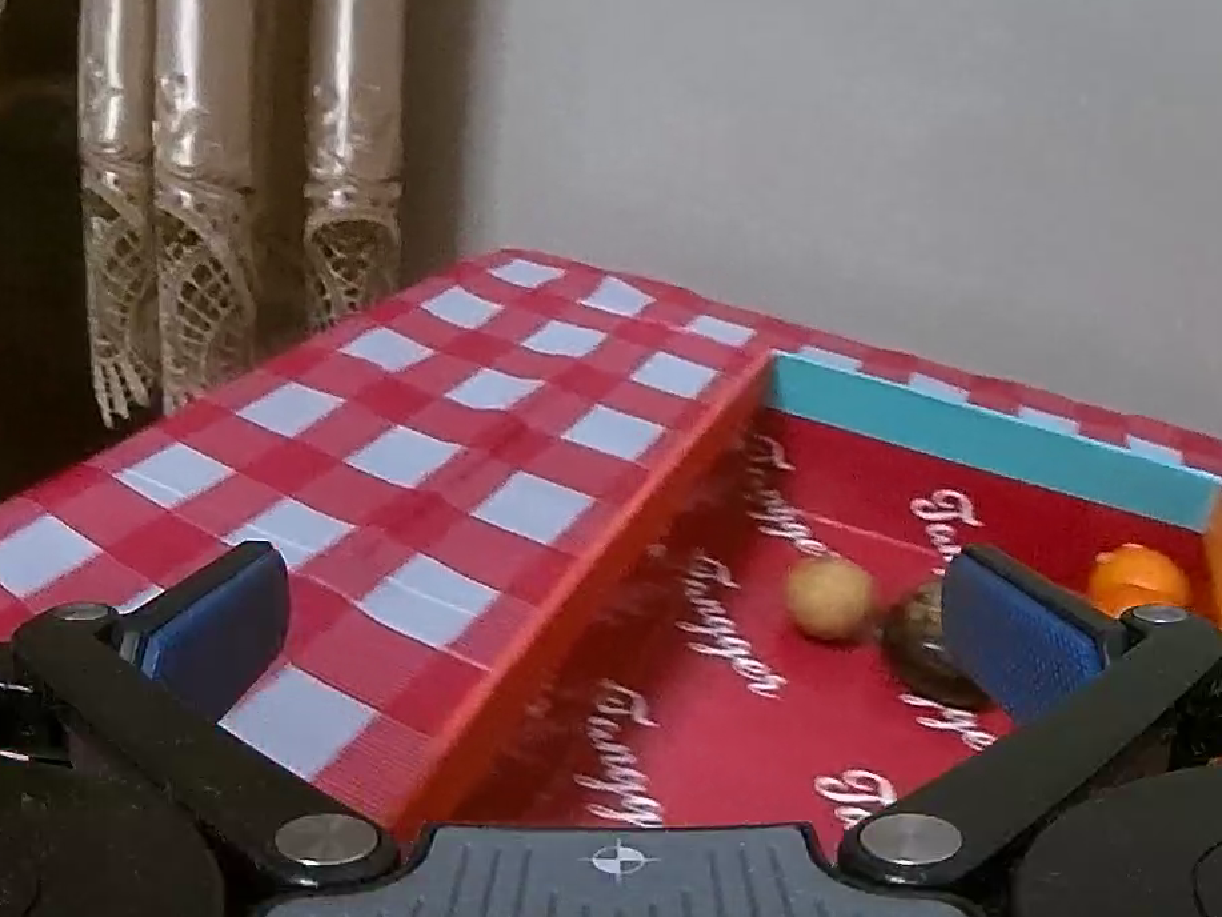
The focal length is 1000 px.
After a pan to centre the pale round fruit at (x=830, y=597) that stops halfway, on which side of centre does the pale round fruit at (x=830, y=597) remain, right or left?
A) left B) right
B
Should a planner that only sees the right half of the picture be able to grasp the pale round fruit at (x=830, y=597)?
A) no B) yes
B
